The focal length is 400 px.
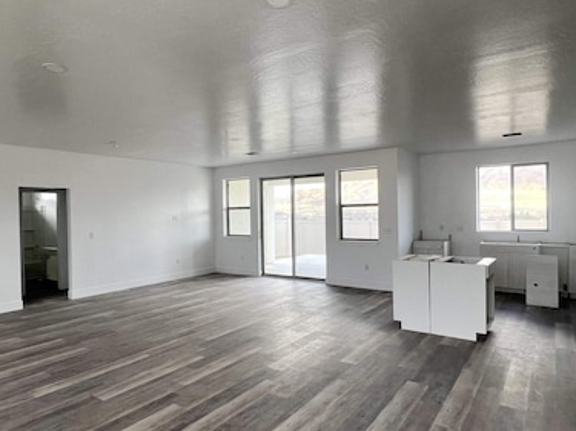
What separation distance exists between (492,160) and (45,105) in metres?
7.55

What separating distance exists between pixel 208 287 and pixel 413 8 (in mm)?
6759

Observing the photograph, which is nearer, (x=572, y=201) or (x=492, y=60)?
(x=492, y=60)

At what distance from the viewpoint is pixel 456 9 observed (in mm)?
2477

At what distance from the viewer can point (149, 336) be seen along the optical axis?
4.90 m

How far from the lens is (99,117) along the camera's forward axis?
461 centimetres

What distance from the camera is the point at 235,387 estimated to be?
11.5ft

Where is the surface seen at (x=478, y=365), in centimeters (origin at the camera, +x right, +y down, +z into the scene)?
(183, 148, 414)

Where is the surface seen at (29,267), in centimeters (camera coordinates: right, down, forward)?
(-604, 122, 881)

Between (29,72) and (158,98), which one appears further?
(158,98)

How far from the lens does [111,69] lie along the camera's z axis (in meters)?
3.14

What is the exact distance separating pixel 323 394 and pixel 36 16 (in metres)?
3.43

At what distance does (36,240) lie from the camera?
899cm

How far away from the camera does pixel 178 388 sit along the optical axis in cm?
346

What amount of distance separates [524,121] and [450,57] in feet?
9.93

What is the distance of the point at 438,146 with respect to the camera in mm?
7631

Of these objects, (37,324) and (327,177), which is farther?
(327,177)

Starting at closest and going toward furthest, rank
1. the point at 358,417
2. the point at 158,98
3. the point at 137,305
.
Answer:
the point at 358,417 → the point at 158,98 → the point at 137,305

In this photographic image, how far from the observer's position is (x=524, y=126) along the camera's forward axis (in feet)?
19.6

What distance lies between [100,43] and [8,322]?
485cm

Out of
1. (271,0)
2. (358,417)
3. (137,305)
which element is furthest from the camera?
(137,305)

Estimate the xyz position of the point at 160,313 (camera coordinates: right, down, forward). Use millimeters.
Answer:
(-1996, 1521, 6037)

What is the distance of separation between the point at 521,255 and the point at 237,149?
530 cm
